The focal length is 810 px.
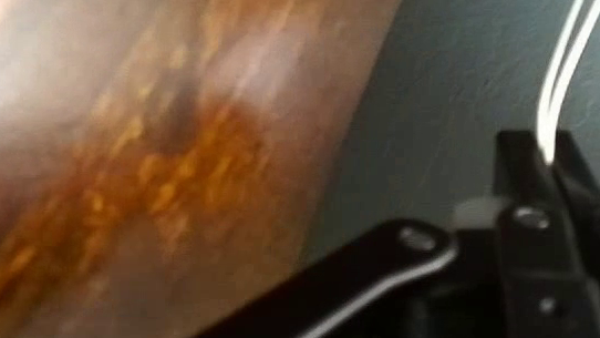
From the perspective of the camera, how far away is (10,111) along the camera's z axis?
117 mm

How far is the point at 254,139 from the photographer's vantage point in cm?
15.8

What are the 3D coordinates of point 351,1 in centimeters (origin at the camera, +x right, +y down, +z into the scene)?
(1.1, -3.7, 17.5)

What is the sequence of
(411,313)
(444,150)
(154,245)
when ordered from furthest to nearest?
1. (444,150)
2. (154,245)
3. (411,313)

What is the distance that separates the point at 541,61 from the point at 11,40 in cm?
32.7

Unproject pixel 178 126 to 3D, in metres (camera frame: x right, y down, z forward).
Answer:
(-0.020, -0.007, 0.142)

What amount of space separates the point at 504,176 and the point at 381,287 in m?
0.052

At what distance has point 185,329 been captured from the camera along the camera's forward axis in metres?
0.151

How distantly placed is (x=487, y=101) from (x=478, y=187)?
0.050 meters

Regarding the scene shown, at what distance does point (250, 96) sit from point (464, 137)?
252mm

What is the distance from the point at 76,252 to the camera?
12.9 cm

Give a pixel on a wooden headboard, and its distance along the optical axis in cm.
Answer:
(199, 30), 14.2 cm

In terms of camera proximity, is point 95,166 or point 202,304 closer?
point 95,166

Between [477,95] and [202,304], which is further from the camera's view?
[477,95]

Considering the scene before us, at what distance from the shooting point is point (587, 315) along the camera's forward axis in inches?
3.72

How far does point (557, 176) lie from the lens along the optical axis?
0.141m

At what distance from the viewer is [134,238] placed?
0.138 m

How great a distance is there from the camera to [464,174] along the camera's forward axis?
380mm
